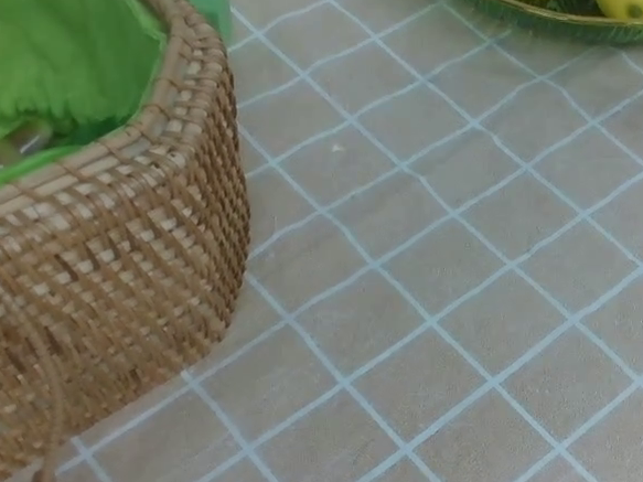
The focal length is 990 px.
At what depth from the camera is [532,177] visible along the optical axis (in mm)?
491

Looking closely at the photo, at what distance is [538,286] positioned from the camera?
0.448 m

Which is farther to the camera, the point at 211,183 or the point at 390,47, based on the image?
the point at 390,47

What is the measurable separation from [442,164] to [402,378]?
0.127 meters

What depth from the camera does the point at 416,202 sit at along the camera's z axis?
1.581ft

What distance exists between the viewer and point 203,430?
0.407 metres

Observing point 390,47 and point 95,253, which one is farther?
point 390,47

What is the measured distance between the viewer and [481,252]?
1.516 ft

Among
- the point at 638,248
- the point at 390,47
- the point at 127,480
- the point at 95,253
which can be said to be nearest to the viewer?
the point at 95,253

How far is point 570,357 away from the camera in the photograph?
16.66 inches

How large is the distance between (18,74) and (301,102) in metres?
0.141

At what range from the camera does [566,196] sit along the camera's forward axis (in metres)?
0.482

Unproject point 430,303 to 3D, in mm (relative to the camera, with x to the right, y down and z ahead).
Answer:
(49, 28, 444)

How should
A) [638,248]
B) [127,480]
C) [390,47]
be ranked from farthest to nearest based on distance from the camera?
1. [390,47]
2. [638,248]
3. [127,480]

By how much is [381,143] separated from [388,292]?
9.4 centimetres

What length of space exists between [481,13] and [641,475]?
0.293 metres

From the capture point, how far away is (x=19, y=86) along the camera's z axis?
452mm

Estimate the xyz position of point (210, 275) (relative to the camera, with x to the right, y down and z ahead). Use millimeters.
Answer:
(-42, 13, 391)

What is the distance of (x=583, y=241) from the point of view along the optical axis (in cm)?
46.4

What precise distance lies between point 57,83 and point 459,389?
0.217m

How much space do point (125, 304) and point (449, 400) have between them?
13.9 centimetres

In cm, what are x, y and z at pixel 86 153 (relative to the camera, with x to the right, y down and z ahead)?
(-7.3, -2.7, 32.7)

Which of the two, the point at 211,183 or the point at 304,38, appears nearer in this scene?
the point at 211,183
